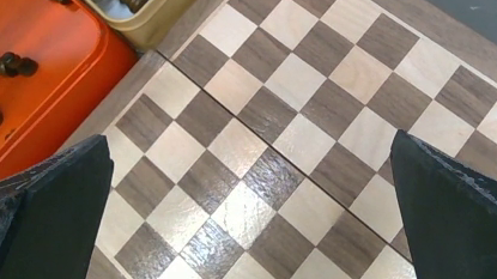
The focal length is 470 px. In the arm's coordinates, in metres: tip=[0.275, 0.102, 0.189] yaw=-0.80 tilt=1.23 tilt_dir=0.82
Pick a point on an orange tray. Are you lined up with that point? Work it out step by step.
Orange tray: pixel (4, 14)
Spot straight below the gripper: (285, 200)
Offset right in the image ≈ -0.236 m
Offset up in the image ≈ 0.157 m
Image right, in the arm's axes = (cos(yaw), sin(yaw)) = (cos(-0.80), sin(-0.80)) = (0.697, -0.717)
Image up, in the arm's axes = (-sin(yaw), cos(yaw)) = (0.717, 0.697)
Move = offset right * image right + offset up * image up = -0.236 * (0.697, -0.717) + 0.157 * (0.717, 0.697) = (-0.052, 0.279) m
Goal = tip + move = (0.275, 0.102) + (-0.052, 0.279) = (0.223, 0.381) m
Distance to move = sqrt((-0.052)^2 + 0.279^2) = 0.284 m
Lined up (within 0.02 m)? 0.284 >= 0.02, so no
